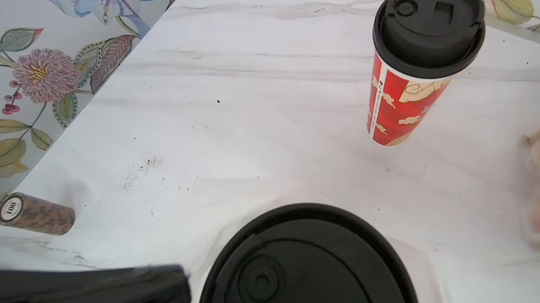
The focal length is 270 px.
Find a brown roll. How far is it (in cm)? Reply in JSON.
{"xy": [36, 215], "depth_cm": 34.2}
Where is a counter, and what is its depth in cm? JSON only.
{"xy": [221, 114], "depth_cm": 41.7}
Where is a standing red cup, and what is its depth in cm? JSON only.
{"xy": [402, 110], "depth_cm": 27.2}
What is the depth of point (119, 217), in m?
0.381
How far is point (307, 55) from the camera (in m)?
0.436
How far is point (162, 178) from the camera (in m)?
0.394
